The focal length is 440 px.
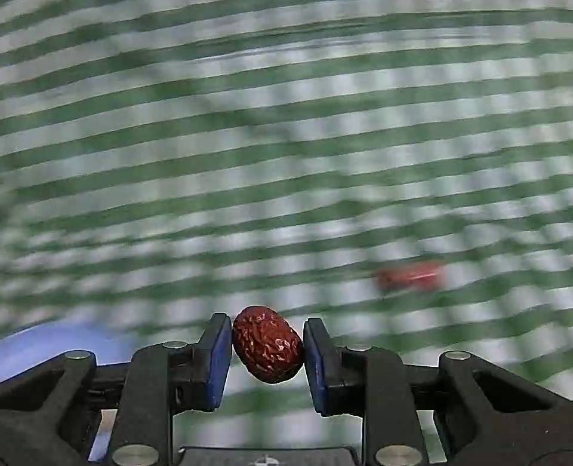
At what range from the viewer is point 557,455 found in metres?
0.051

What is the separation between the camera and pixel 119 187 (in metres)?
0.635

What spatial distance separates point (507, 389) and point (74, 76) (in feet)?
2.332

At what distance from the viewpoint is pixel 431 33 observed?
61.5cm

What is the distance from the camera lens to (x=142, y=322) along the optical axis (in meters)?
0.453

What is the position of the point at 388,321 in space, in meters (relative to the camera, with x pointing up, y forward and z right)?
(-0.086, 0.425, 0.101)

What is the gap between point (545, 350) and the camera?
0.351 meters

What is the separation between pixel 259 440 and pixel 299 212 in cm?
33.6

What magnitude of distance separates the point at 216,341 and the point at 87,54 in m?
0.648

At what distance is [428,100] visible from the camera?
619 mm

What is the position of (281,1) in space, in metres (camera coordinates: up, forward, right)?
(0.344, 0.602, -0.005)

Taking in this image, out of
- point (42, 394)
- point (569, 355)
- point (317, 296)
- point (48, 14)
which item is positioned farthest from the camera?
point (48, 14)

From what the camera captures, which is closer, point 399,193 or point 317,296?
point 317,296

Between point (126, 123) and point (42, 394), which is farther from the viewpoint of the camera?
point (126, 123)

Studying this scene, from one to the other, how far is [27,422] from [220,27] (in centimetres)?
64.4

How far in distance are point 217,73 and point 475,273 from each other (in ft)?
1.452

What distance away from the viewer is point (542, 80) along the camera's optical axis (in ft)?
1.985

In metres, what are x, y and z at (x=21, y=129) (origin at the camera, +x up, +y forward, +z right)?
(0.166, 0.615, -0.427)

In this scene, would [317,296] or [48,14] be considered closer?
[317,296]

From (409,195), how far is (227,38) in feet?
1.134

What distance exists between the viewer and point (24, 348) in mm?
402

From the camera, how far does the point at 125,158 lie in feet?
2.080

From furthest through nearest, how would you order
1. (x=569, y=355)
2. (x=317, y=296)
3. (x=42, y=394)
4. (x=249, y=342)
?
(x=317, y=296), (x=569, y=355), (x=249, y=342), (x=42, y=394)
